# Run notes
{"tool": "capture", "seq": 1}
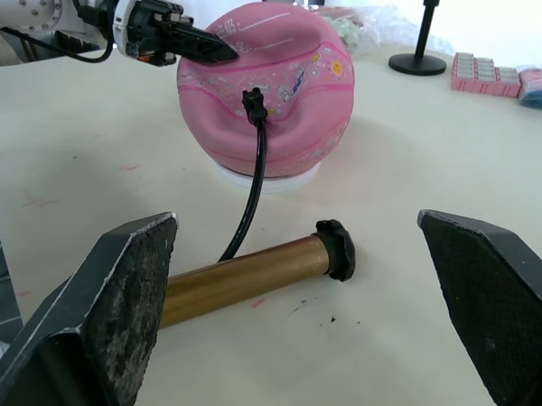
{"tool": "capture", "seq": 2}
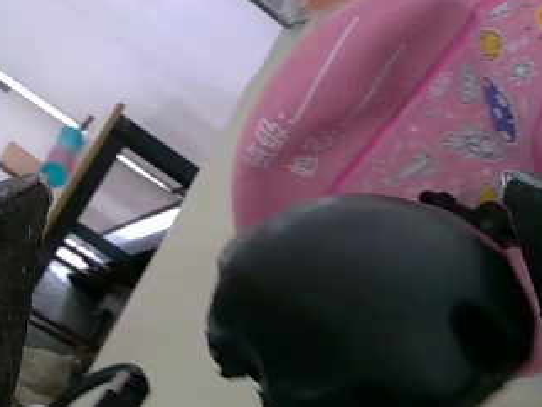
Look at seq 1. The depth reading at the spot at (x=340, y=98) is 29.4 centimetres.
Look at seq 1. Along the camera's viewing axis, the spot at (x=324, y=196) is 34.0 centimetres out.
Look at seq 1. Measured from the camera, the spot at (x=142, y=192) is 34.7 centimetres away.
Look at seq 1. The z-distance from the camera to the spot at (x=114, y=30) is 32.9 centimetres.
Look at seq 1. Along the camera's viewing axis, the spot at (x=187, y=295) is 21.8 centimetres out.
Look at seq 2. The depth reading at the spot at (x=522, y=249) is 9.9 centimetres.
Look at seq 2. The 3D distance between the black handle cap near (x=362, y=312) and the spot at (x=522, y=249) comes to 3.4 centimetres.
